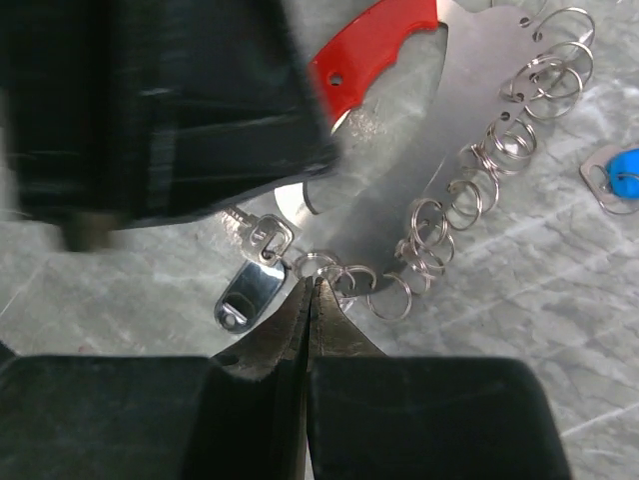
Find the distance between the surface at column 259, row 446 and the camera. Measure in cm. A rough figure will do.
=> About 6 cm
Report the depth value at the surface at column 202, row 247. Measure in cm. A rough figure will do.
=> About 20 cm
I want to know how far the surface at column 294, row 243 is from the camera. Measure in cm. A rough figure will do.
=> About 20 cm
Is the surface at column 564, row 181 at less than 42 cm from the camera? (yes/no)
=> Yes
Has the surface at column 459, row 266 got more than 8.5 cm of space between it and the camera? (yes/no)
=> Yes
